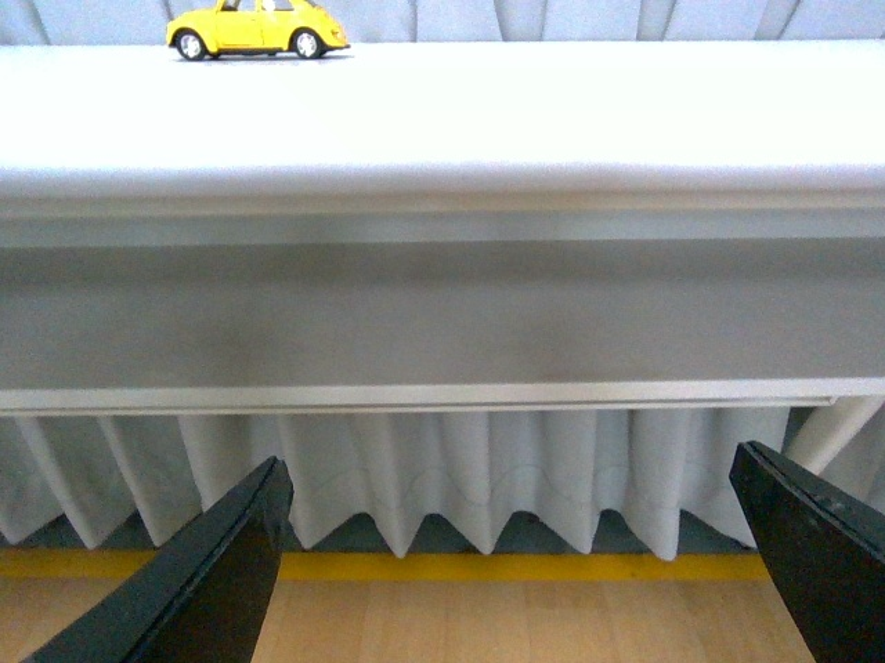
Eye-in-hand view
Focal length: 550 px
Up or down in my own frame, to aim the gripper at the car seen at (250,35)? Shift up.
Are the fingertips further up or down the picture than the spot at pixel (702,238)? In the picture, the fingertips appear further down.
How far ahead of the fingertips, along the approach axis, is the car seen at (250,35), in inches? Still 16.2 in.
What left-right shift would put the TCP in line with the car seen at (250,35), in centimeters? About 16.0 cm to the left.
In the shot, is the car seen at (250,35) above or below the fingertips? In the shot, the car seen at (250,35) is above the fingertips.
